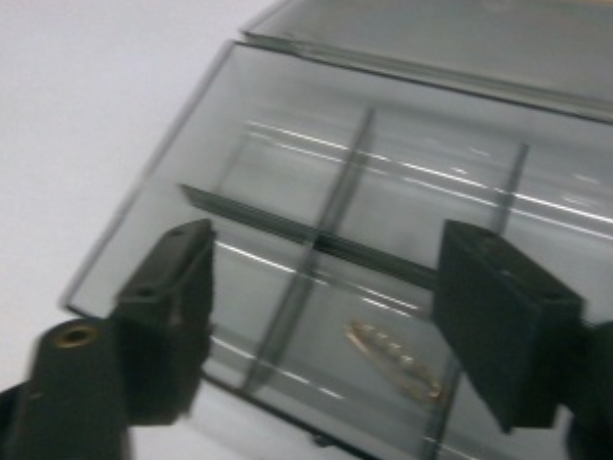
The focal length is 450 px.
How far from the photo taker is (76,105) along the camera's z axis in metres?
0.240

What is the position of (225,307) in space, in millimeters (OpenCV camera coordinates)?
(-33, 32, 179)

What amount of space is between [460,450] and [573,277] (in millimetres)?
76

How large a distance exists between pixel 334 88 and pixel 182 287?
0.166 metres

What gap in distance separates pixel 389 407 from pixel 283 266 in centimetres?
6.6

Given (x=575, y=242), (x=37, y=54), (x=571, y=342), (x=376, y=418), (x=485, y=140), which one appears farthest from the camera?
(x=37, y=54)

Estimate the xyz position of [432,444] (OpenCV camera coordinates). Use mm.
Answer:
(41, 71, 149)

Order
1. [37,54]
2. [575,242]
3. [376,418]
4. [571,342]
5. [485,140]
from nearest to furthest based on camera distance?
[571,342] → [376,418] → [575,242] → [485,140] → [37,54]

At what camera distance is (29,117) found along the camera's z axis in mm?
241

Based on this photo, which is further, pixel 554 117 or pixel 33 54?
pixel 33 54

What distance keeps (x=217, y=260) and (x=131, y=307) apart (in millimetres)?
120

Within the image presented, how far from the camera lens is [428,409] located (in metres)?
0.154

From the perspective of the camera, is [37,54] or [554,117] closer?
[554,117]

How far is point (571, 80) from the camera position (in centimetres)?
20.9

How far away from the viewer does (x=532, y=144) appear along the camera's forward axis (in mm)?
195

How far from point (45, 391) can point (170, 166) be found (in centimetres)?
17.1

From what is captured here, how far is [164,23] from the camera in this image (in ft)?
0.853

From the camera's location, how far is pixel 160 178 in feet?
0.694

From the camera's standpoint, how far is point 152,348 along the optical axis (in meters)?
0.070

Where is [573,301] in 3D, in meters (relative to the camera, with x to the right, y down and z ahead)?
(0.041, 0.011, 0.070)

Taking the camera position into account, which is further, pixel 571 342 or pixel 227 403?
pixel 227 403

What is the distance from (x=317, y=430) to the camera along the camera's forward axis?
0.156 m

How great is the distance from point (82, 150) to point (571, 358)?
0.229 meters
